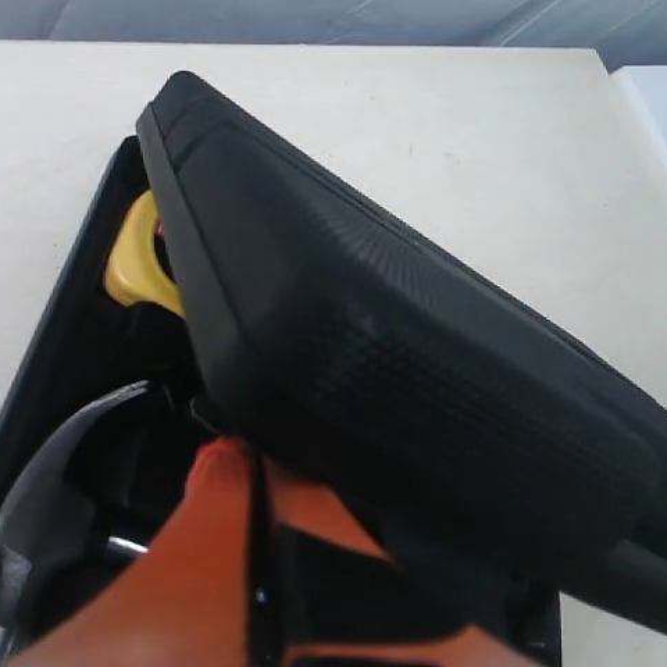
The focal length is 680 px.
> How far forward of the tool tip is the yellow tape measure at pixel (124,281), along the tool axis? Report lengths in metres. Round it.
0.13 m
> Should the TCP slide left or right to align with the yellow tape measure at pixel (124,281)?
left
